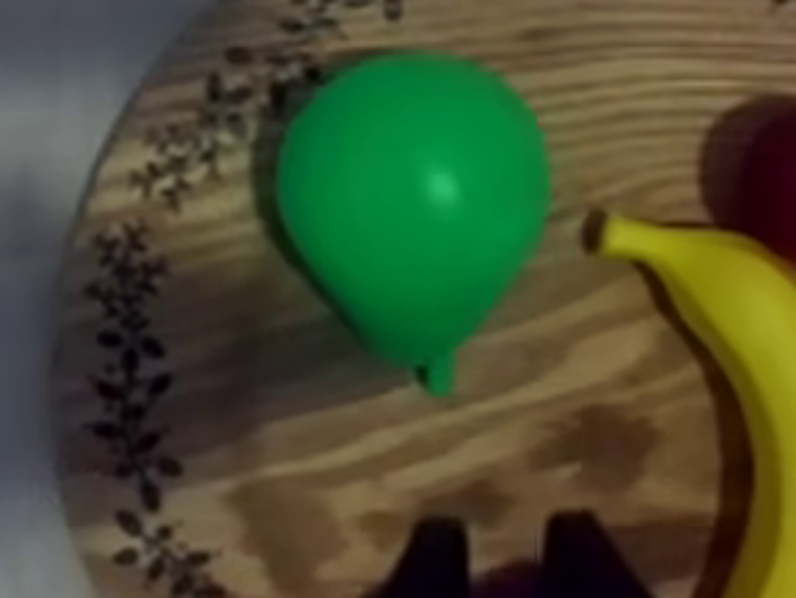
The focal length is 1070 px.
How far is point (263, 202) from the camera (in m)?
0.30
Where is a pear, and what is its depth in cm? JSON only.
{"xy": [411, 183], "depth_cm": 25.7}
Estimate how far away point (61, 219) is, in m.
0.29
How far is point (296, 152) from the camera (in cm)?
26.5
